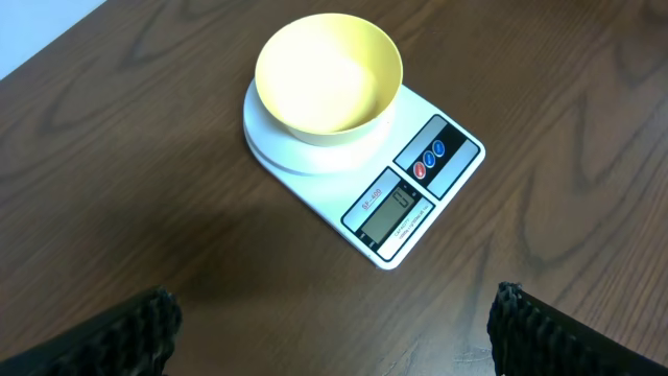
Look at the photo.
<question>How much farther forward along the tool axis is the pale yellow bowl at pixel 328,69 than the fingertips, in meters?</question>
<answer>The pale yellow bowl at pixel 328,69: 0.260 meters.</answer>
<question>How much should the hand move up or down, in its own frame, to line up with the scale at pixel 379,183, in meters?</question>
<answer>You'd move 0.057 meters down.</answer>
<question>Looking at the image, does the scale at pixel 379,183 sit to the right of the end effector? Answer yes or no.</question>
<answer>Yes.</answer>
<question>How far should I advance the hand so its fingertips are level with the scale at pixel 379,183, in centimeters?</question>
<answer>That'd be 20.2 centimeters.</answer>
